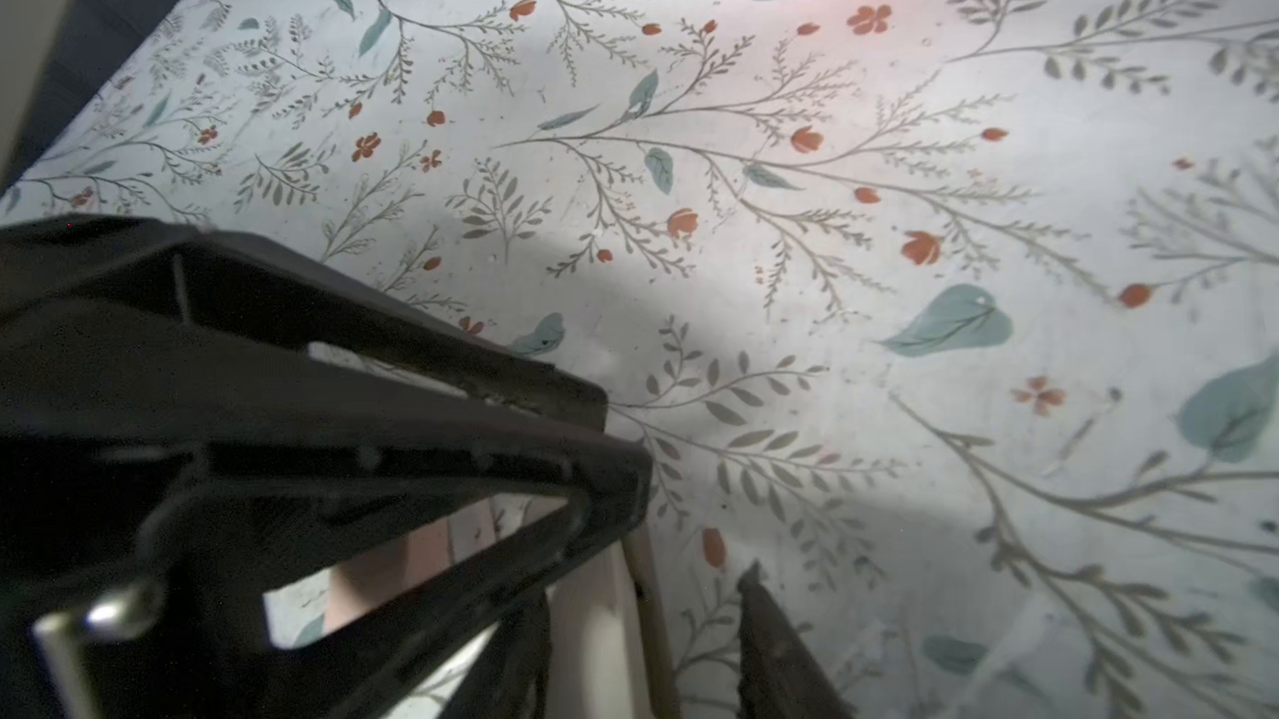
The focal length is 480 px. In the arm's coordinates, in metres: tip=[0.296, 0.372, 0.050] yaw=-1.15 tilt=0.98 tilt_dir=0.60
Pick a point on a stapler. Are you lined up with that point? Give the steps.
Stapler: pixel (593, 661)
Spot straight below the gripper: (677, 610)
Gap right in the picture ≈ -0.013 m
Gap up in the picture ≈ -0.009 m
Picture right, in the arm's axes = (cos(yaw), sin(yaw)) = (cos(-1.15), sin(-1.15)) = (0.408, -0.913)
Picture up, in the arm's axes = (-sin(yaw), cos(yaw)) = (0.913, 0.408)
Move = gap right × picture right + gap up × picture up = -0.013 × (0.408, -0.913) + (-0.009) × (0.913, 0.408) = (-0.014, 0.008) m
Target = tip + move = (0.296, 0.372) + (-0.014, 0.008) = (0.282, 0.380) m
Distance to move = √((-0.014)² + 0.008²) = 0.016 m
Lined up (within 0.02 m)? 0.016 < 0.02, so yes
